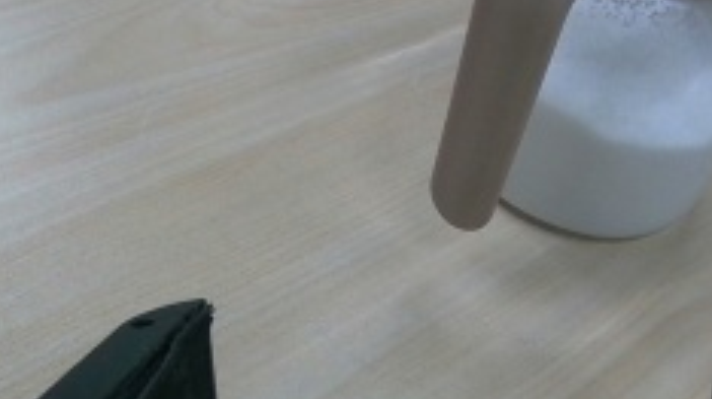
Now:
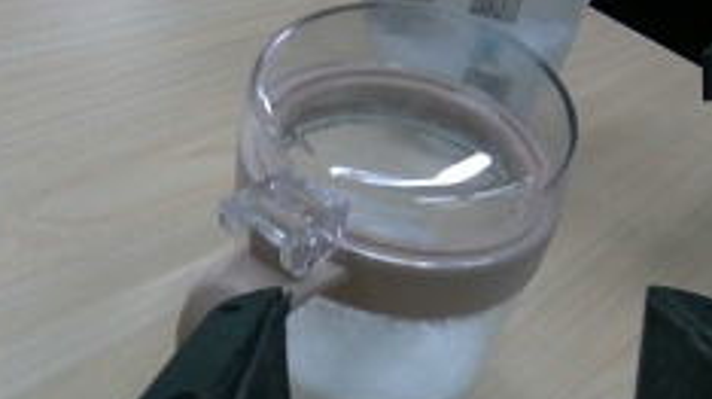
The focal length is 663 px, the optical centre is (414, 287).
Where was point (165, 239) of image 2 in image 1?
[377, 25]
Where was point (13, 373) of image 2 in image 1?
[249, 126]
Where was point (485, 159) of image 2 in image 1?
out of view
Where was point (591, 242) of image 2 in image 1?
out of view
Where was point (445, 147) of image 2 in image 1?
out of view
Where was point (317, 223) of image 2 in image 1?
out of view
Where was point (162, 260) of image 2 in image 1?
[376, 43]
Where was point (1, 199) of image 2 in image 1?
out of view
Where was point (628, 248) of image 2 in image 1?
out of view
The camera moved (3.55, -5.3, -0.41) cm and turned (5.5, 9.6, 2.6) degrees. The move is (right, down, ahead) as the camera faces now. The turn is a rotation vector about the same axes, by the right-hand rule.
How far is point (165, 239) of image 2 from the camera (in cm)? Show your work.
In image 1: (377, 25)
Lens distortion: small
Corrected for the turn = (377, 25) rotated by (-5.5, -9.6, -2.6) degrees = (256, 95)
Shift in y = 95 - 239 = -144 px
Pixels from centre = 95 - 287 = -192 px
Depth = (focal length · move down - pixels from centre · move ahead) / shift = (663 · (-5.3) - (-192) · (-0.41)) / (-144) = (-3513.9 - 78.72) / (-144) = -3592.62 / (-144) = 24.9 cm
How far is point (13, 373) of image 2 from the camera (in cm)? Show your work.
In image 1: (249, 126)
Lens distortion: small
Corrected for the turn = (249, 126) rotated by (-5.5, -9.6, -2.6) degrees = (123, 195)
Shift in y = 195 - 373 = -178 px
Pixels from centre = 195 - 287 = -92 px
Depth = (focal length · move down - pixels from centre · move ahead) / shift = (663 · (-5.3) - (-92) · (-0.41)) / (-178) = (-3513.9 - 37.72) / (-178) = -3551.62 / (-178) = 20.0 cm
